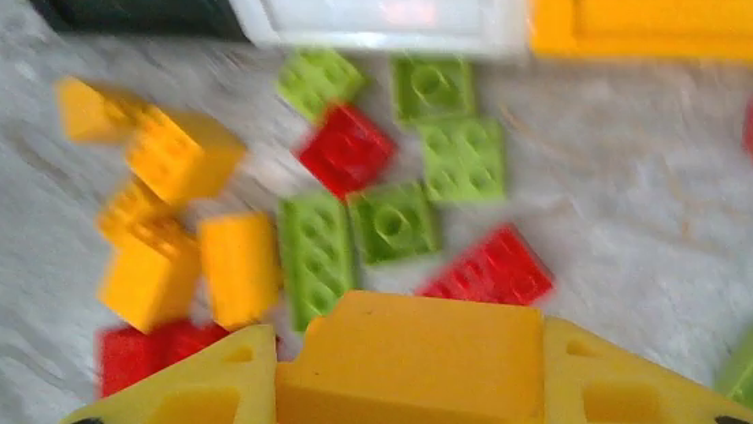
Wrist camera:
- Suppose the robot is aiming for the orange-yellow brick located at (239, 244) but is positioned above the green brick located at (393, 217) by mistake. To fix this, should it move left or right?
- left
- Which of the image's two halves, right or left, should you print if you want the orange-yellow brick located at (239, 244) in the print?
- left
